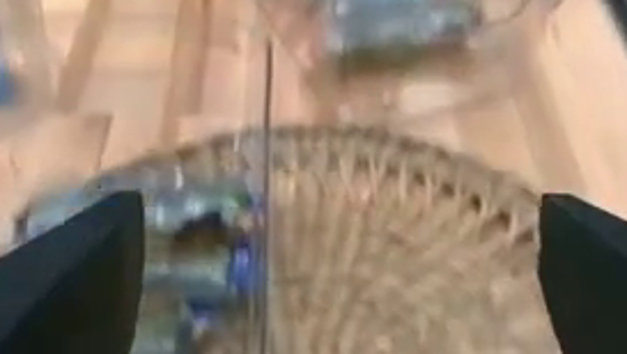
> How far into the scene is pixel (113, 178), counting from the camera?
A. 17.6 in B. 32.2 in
A
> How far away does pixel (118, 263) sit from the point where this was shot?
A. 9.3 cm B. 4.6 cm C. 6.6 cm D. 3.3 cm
A
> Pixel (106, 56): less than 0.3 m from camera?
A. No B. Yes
A
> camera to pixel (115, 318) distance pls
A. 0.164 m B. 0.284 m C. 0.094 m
C
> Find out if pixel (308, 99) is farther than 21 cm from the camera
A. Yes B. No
A
